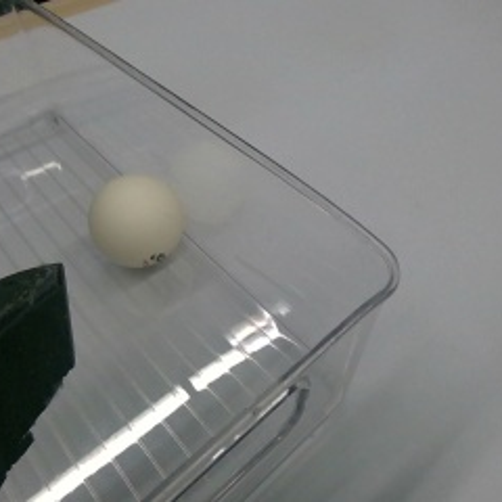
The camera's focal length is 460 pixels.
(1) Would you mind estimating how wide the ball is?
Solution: around 1.6in
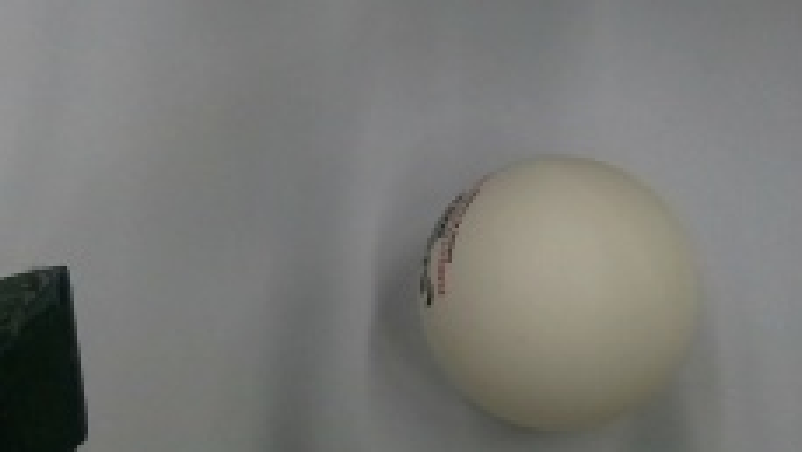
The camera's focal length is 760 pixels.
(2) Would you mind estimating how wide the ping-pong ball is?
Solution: around 1.5in
